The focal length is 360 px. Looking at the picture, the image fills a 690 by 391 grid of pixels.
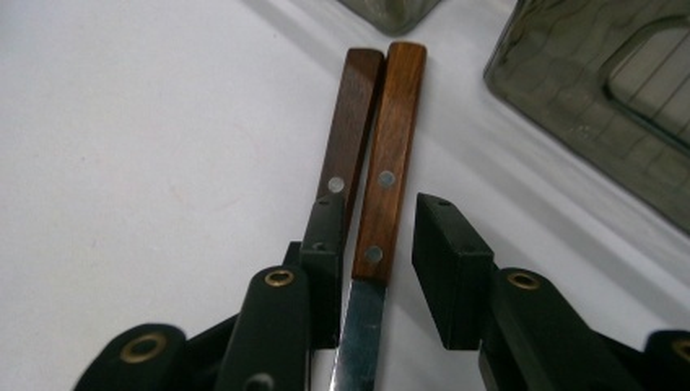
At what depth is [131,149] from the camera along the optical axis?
5.98 inches

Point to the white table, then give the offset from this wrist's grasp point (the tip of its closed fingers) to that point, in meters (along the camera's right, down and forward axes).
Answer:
(122, 123), offset (-0.107, -0.039, 0.044)

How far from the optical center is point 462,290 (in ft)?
0.234

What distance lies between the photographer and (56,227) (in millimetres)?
144

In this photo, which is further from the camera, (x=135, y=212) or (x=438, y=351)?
(x=135, y=212)

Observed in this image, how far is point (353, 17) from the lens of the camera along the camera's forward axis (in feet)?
0.528

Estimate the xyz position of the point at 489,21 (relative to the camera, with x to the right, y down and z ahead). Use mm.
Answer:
(64, -77, 155)

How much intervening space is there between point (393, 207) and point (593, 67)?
0.240ft

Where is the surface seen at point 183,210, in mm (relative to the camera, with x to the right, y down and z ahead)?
(-65, 6, 141)

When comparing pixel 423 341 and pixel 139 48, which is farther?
pixel 139 48

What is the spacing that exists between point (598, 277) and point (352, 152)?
0.097 meters

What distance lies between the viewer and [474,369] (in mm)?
117

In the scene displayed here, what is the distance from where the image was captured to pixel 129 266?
0.137 meters

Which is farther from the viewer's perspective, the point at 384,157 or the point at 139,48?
the point at 139,48

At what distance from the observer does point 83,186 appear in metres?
0.149

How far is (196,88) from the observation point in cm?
15.8

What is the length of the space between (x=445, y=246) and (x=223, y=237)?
0.091 m

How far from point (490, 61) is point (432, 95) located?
25mm
